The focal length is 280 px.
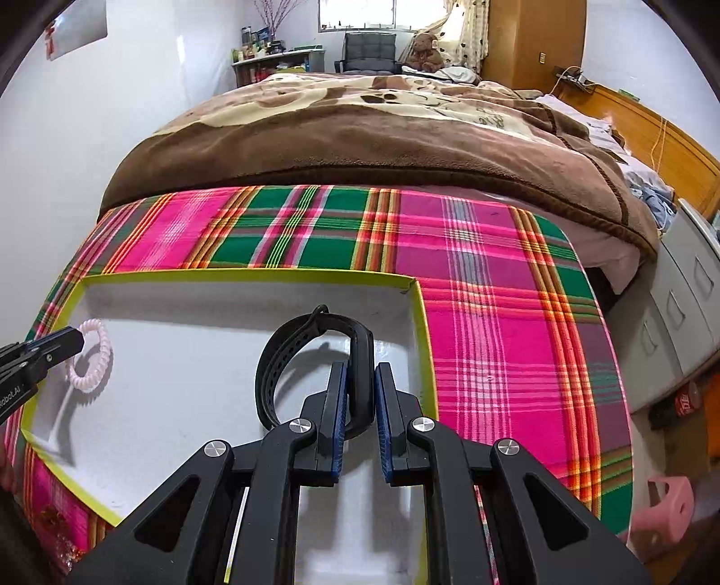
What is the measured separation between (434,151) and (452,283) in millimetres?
426

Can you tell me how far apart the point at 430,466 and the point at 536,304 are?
0.162m

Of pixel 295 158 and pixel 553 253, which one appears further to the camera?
pixel 295 158

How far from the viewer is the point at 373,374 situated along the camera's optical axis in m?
0.111

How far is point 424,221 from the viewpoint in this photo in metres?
0.224

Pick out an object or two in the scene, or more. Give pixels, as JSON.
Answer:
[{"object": "pink coil", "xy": [92, 360]}]

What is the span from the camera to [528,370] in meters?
0.142

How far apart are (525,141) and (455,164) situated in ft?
1.122

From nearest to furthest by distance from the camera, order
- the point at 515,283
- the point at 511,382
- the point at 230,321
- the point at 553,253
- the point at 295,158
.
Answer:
1. the point at 511,382
2. the point at 230,321
3. the point at 515,283
4. the point at 553,253
5. the point at 295,158

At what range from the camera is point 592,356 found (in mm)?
142

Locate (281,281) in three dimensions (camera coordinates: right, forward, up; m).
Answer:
(-0.042, 0.150, 0.011)

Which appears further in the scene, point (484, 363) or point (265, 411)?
point (484, 363)

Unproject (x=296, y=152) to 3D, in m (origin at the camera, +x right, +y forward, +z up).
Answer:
(-0.127, 0.506, 0.312)

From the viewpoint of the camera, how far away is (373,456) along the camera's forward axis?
0.117 m

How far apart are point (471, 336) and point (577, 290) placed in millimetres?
122

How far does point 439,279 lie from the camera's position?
0.607 feet

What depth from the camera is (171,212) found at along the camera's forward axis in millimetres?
252

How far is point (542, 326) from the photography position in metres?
0.160
